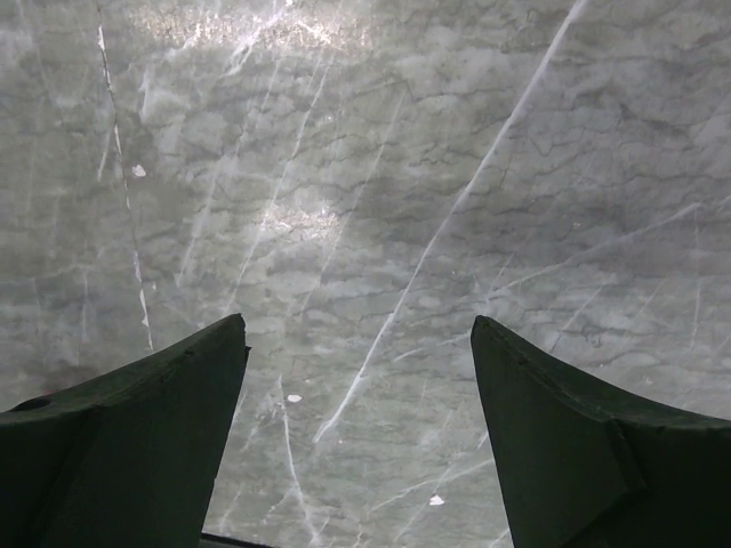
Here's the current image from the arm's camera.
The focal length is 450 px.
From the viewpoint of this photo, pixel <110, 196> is 22.0 cm away.
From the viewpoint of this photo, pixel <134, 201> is 21.9 cm away.
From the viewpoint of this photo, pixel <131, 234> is 22.7 cm away.
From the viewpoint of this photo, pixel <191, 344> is 11.4 cm away.
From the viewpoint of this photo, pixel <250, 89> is 19.0 cm away.
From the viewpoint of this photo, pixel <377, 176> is 19.6 cm away.
